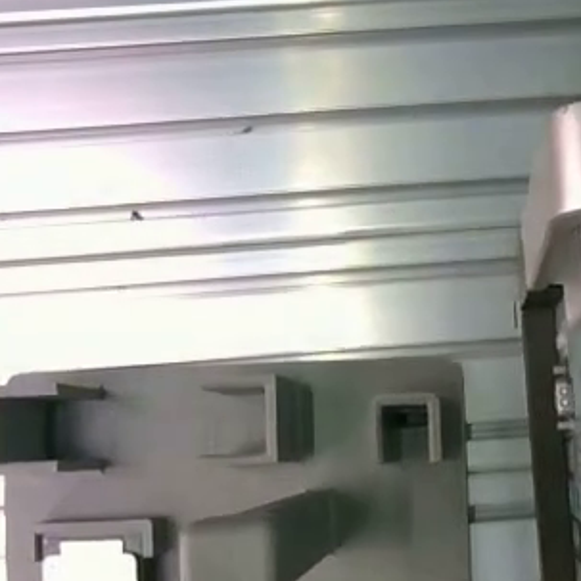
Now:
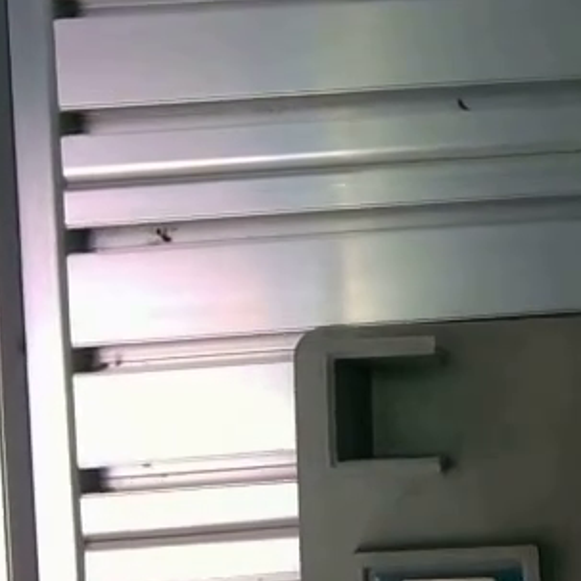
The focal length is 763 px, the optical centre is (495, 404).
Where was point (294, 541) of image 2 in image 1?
[3, 517]
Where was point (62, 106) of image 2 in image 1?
out of view
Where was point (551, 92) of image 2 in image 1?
[189, 208]
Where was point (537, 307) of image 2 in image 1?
[173, 358]
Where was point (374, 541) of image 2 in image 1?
[54, 517]
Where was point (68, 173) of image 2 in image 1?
out of view
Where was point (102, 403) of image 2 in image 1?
out of view
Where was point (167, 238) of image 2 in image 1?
out of view
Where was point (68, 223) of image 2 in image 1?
out of view
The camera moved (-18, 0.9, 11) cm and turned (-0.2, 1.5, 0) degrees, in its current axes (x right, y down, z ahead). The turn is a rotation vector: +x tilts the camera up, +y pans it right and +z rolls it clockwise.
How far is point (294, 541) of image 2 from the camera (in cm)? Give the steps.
In image 1: (3, 517)
Lens distortion: too large to triangulate
Estimated depth ≈ 24.9 cm
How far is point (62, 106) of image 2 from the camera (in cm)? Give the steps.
In image 1: out of view, so can't triangulate
Estimated depth ≈ 25.2 cm
